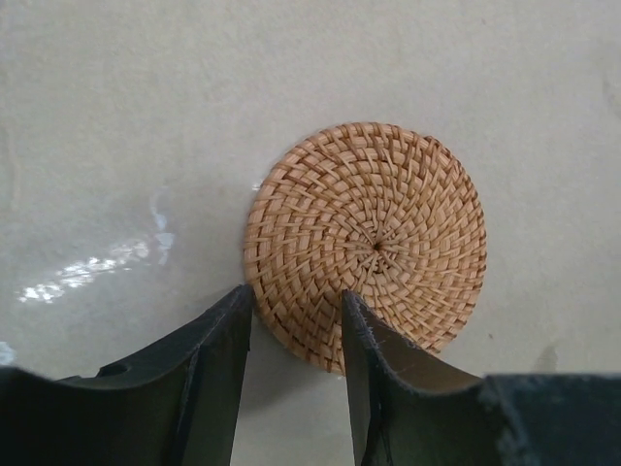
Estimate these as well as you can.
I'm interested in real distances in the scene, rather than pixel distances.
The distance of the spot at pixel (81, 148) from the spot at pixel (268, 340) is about 10.0 cm.
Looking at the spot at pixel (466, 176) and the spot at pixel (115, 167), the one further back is the spot at pixel (466, 176).
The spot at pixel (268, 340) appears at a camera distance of 15.4 cm.
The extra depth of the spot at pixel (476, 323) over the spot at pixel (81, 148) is 4.2 cm.
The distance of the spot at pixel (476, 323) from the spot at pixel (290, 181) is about 10.9 cm.
